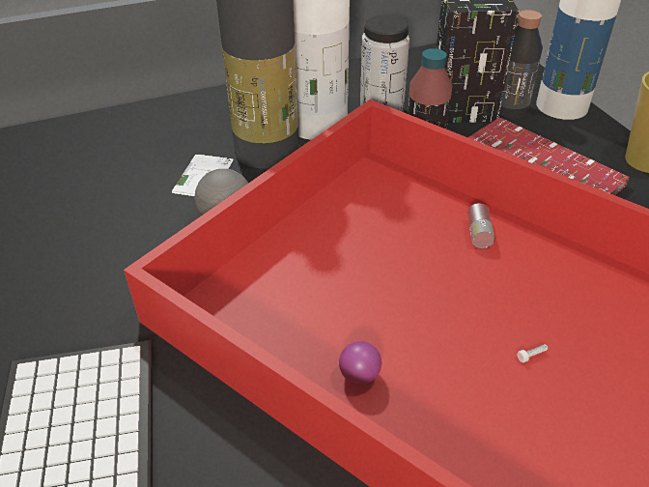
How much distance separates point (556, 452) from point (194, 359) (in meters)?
0.34

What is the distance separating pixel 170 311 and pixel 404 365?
0.23m

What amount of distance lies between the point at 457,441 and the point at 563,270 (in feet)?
0.84

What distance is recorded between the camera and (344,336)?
66.2 cm

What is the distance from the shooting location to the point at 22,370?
619 mm

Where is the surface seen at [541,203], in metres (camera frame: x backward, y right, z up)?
(-0.763, 0.252, 0.047)

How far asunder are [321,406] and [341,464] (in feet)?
0.23

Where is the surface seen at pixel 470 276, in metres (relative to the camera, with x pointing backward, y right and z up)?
(-0.722, 0.160, -0.036)

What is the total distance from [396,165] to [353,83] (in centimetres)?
23.0

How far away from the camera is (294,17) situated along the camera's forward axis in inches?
32.11

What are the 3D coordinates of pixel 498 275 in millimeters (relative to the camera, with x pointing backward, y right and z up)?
(-723, 191, -36)

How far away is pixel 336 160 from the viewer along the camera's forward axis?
0.84 m

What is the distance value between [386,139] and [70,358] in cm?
46.8

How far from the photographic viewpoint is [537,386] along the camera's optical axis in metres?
0.61

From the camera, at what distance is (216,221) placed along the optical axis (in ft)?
2.28

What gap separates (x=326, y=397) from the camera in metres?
0.52

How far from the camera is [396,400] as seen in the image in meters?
0.61

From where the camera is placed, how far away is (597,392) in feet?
2.00
